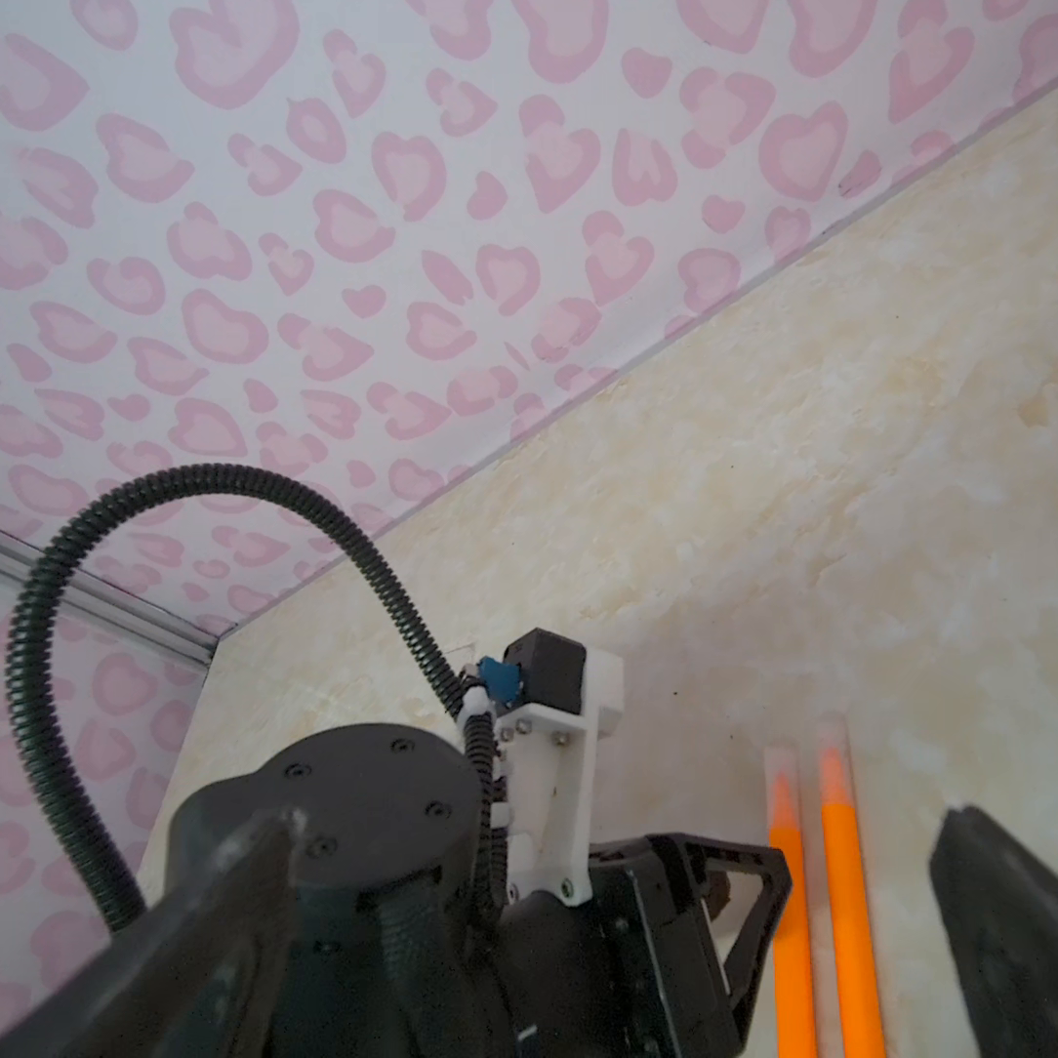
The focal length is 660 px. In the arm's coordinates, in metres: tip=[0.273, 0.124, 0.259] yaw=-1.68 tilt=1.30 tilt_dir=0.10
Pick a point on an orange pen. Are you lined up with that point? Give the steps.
Orange pen: at (861, 1019)
Spot straight below the gripper: (1003, 1023)
Offset right in the image ≈ -0.049 m
Offset up in the image ≈ 0.004 m
Image right, in the arm's axes = (cos(yaw), sin(yaw)) = (cos(-1.68), sin(-1.68)) = (-0.109, -0.994)
Image up, in the arm's axes = (-sin(yaw), cos(yaw)) = (0.994, -0.109)
Move = offset right · image right + offset up · image up = -0.049 · (-0.109, -0.994) + 0.004 · (0.994, -0.109) = (0.009, 0.048) m
New position = tip + move = (0.273, 0.124) + (0.009, 0.048) = (0.282, 0.172) m
Length of the move = √(0.009² + 0.048²) = 0.049 m
Lined up (within 0.02 m)? 0.049 ≥ 0.02, so no
